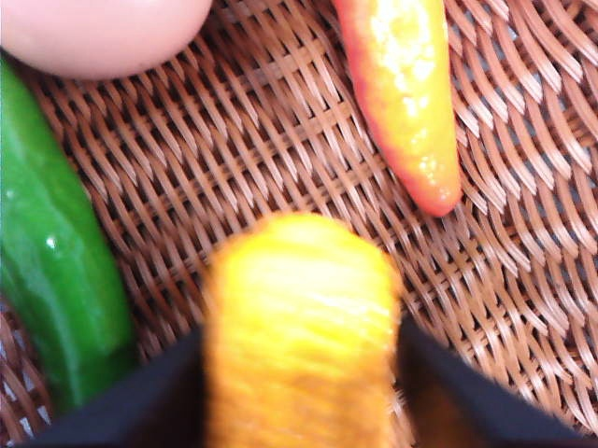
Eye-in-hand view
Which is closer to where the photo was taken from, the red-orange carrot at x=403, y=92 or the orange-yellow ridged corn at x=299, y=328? orange-yellow ridged corn
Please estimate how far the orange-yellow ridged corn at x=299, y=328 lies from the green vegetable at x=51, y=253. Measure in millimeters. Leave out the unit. 69
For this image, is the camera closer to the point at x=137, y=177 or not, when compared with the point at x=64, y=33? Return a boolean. False
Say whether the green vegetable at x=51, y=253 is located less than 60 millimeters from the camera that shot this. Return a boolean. False
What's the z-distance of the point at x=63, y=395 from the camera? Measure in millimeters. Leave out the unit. 112
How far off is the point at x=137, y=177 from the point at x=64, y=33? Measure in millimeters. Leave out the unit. 45
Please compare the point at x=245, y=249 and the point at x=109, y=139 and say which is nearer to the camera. point at x=245, y=249
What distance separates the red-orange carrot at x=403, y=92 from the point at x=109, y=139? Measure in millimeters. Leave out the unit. 93
